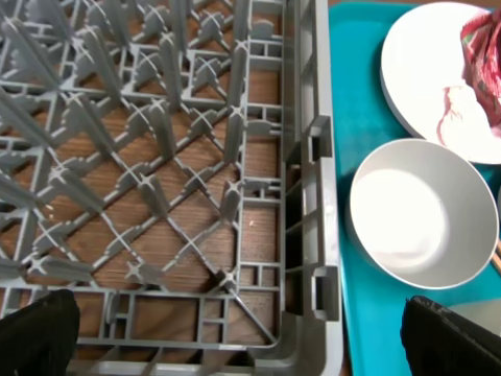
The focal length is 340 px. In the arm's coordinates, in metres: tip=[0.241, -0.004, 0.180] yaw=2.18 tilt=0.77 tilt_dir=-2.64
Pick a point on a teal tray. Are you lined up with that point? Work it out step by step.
Teal tray: pixel (356, 104)
Spot straight below the gripper: (216, 300)
Offset right in the picture ≈ 0.135 m
Offset up in the picture ≈ 0.188 m
Picture right, in the arm's axes = (cos(yaw), sin(yaw)) = (cos(2.18), sin(2.18)) = (-0.572, 0.820)
Picture up, in the arm's axes = (-sin(yaw), cos(yaw)) = (-0.820, -0.572)
Move = offset right × picture right + offset up × picture up = 0.135 × (-0.572, 0.820) + 0.188 × (-0.820, -0.572) = (-0.231, 0.003) m
New position = tip + move = (0.241, -0.004) + (-0.231, 0.003) = (0.010, -0.001) m
Length of the move = √((-0.231)² + 0.003²) = 0.231 m
Lined up (within 0.02 m)? 0.231 ≥ 0.02, so no
